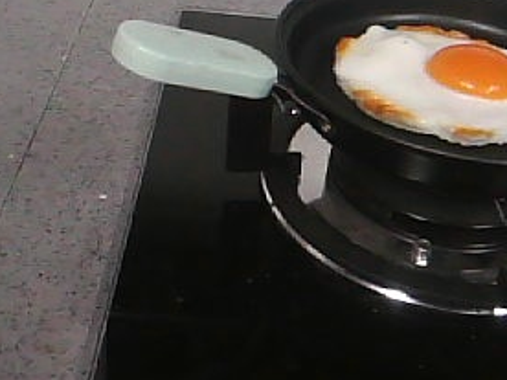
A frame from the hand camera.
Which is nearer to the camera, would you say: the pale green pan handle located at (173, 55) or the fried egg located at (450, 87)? the pale green pan handle
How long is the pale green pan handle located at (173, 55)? around 6.3 centimetres
